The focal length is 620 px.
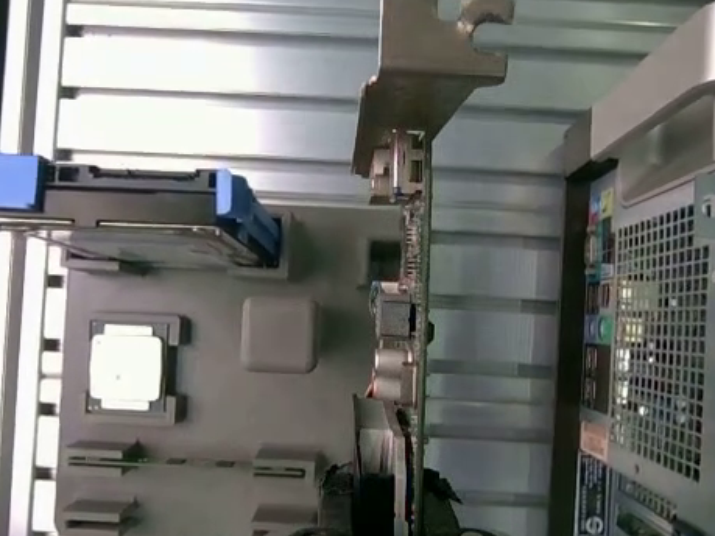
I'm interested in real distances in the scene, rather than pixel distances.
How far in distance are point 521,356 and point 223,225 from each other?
0.220 m

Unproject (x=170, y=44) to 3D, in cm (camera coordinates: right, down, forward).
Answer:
(-11.9, -14.2, 39.8)

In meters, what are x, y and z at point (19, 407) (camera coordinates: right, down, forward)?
(-0.211, 0.087, 0.374)

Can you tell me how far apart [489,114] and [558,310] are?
0.129 m

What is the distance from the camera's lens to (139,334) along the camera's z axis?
360mm

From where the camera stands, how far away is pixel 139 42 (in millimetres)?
398

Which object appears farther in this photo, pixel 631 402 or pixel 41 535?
pixel 41 535

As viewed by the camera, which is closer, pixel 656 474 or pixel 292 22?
pixel 656 474

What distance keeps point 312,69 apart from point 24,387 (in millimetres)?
269

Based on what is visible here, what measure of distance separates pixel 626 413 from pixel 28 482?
350mm

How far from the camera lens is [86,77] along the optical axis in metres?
0.396

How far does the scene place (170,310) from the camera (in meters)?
0.372

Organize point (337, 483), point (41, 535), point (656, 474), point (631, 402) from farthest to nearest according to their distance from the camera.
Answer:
1. point (41, 535)
2. point (631, 402)
3. point (656, 474)
4. point (337, 483)

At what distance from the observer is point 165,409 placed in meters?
0.357

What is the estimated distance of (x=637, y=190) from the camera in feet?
0.996

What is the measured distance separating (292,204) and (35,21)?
20.4cm

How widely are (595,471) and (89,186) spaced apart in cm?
30.7

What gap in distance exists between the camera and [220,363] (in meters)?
0.369

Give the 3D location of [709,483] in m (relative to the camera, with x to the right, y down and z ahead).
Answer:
(0.130, 0.080, 0.221)

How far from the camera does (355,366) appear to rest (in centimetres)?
36.9

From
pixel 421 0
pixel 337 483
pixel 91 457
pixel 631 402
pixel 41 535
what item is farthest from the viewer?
pixel 41 535

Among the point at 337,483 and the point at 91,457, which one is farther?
the point at 91,457

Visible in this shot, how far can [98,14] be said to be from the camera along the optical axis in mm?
401
